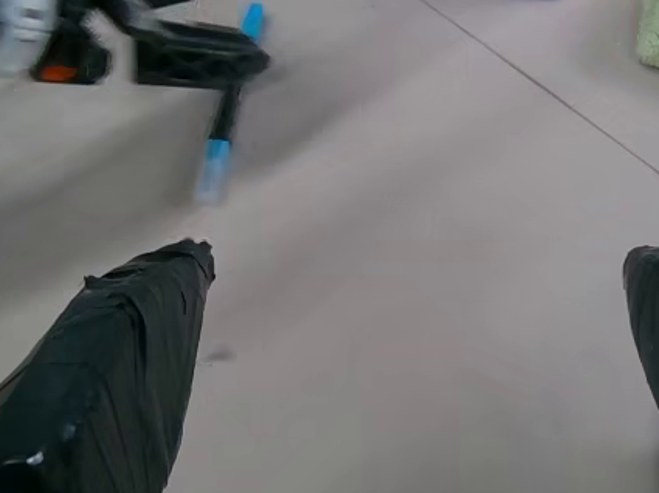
how far is the surface at <346, 286> from the surface at <447, 211> in real life
Answer in centimeters. Answer: Best guess: 5.8cm.
What's the 3D distance the surface at <298, 239> to the surface at <27, 146> (centimeters)? Answer: About 15.3cm.
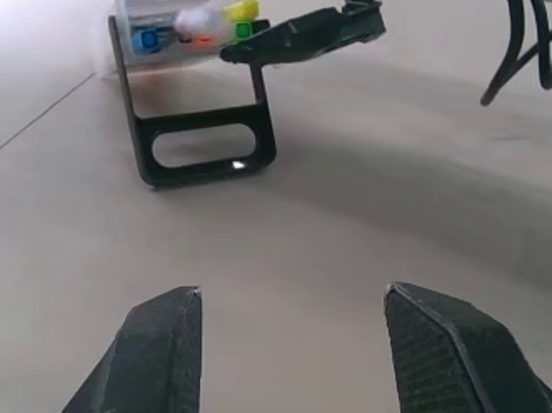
how far is the surface at <282, 170> from the surface at <436, 154> in real life
Answer in centimeters. Answer: Best guess: 9.8cm.
What's the 3D distance the surface at <179, 340> to the surface at <409, 308> (centimeters)? Answer: About 3.5cm.
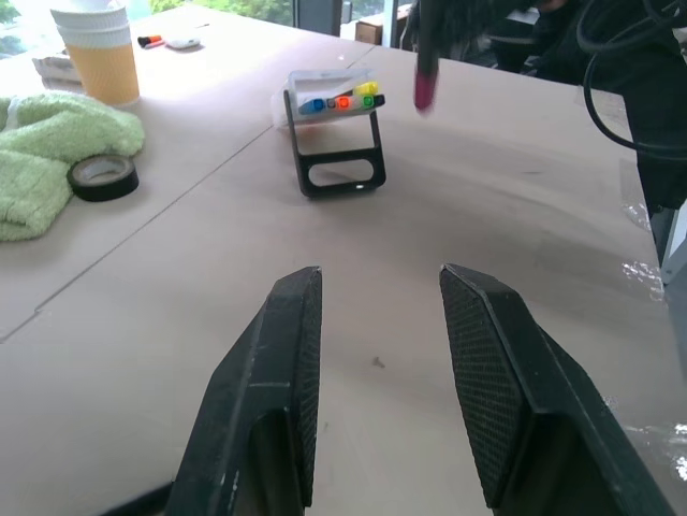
how far is the surface at <187, 145> from the surface at <505, 312> in real life
Answer in centimeters. Answer: Best guess: 41.1cm.
What's the 3D distance the surface at <187, 171> to the surface at <494, 333> (centimeters)? Answer: About 36.9cm.
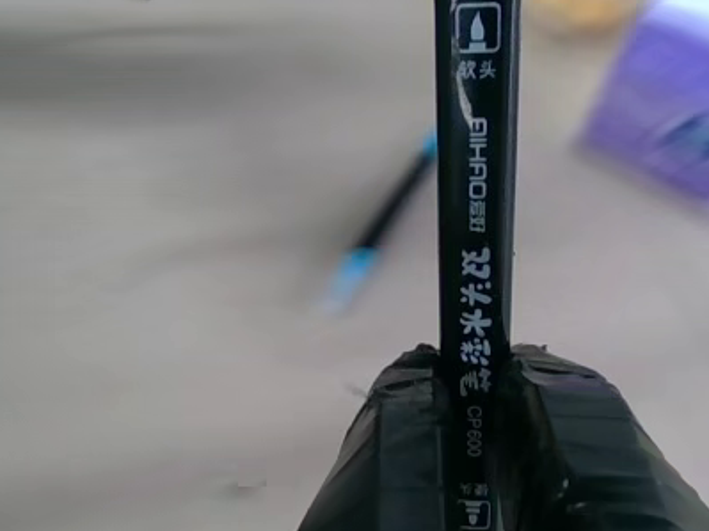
how far is the surface at <471, 61> from the surface at <505, 306> in real life
Answer in centimeters. Answer: Best guess: 3.0cm.
What's the 3D distance the surface at <484, 187> to the surface at <661, 63> (centimeters)? Answer: About 30.9cm.
